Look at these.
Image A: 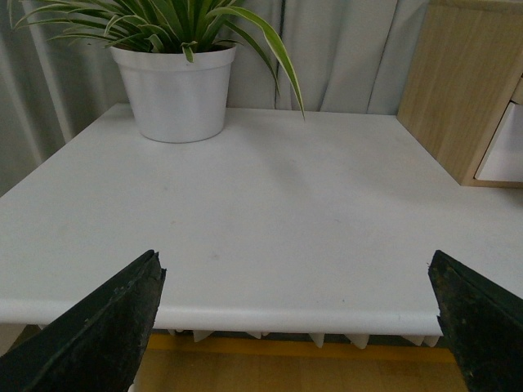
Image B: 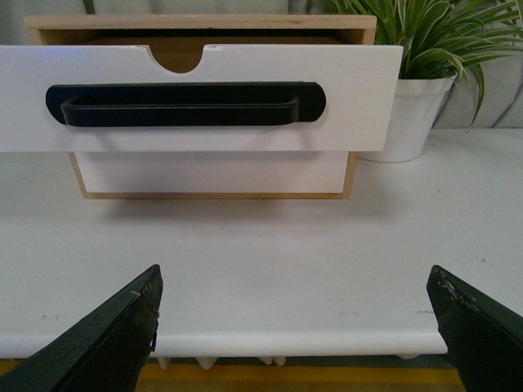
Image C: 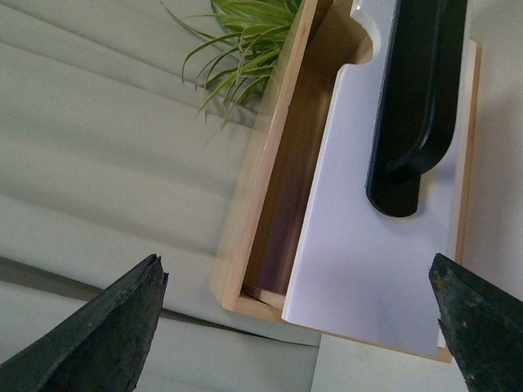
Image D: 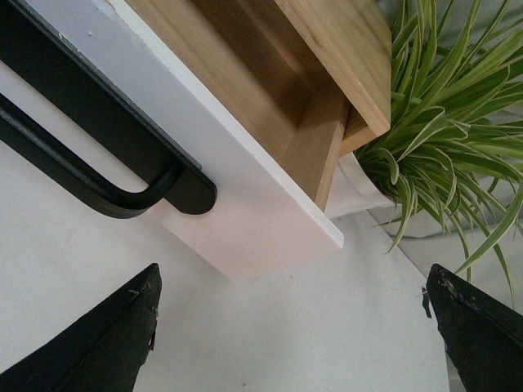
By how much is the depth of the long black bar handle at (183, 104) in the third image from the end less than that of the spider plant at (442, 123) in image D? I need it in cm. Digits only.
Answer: 4.5
